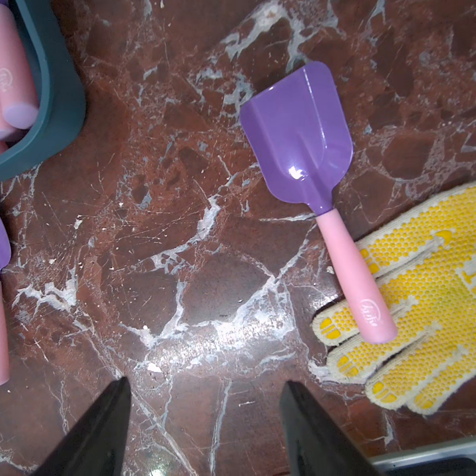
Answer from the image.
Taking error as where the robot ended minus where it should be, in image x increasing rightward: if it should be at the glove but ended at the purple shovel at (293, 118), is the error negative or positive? negative
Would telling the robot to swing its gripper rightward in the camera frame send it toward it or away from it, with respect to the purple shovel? toward it
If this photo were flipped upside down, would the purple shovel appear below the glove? yes
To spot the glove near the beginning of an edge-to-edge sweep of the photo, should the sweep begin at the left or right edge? right
